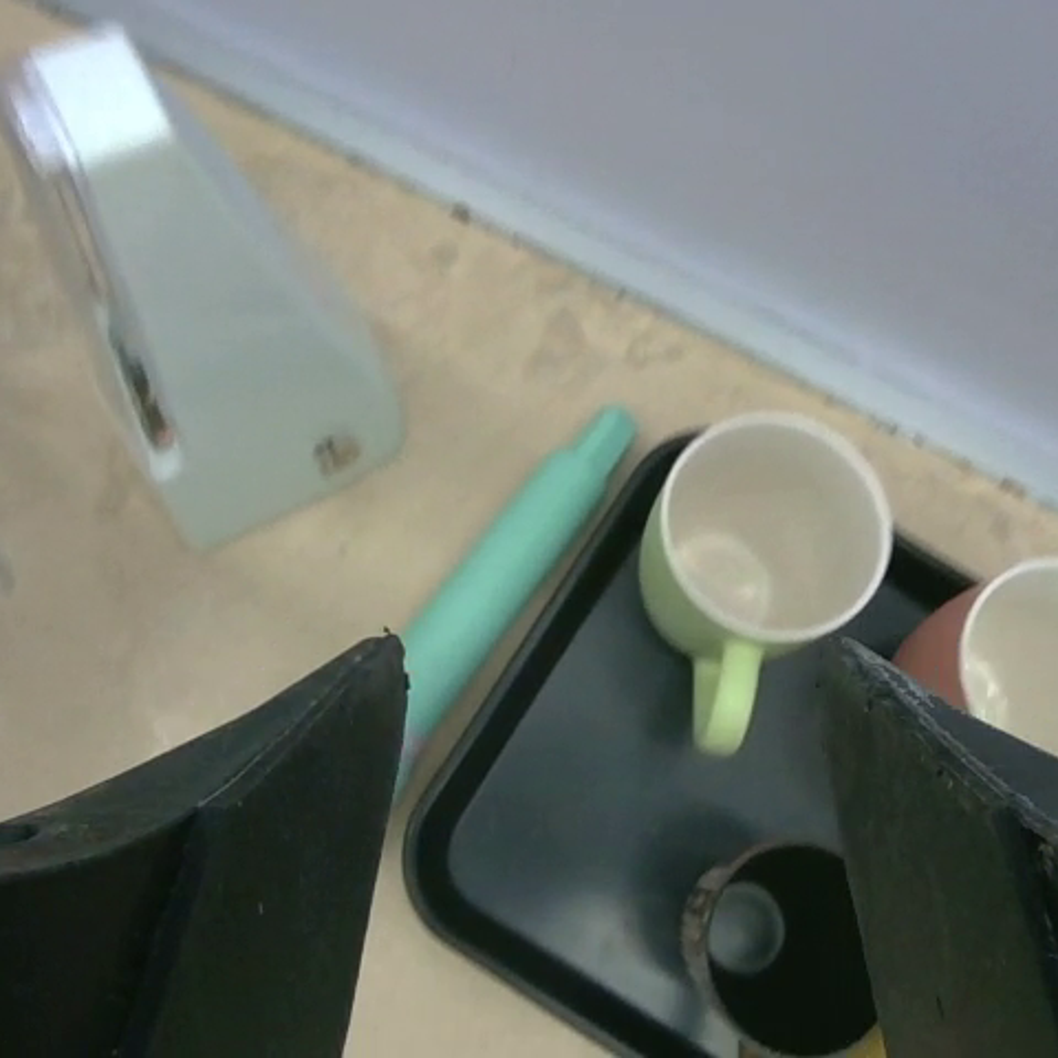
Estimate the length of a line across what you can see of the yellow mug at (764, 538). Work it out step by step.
Actual size ~ 9.9 cm
Edges: (671, 643), (850, 442)
Size in pixels = sqrt((850 - 671)**2 + (643 - 442)**2) = 269 px
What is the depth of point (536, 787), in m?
0.391
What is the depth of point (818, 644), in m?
0.424
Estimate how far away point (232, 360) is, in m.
0.313
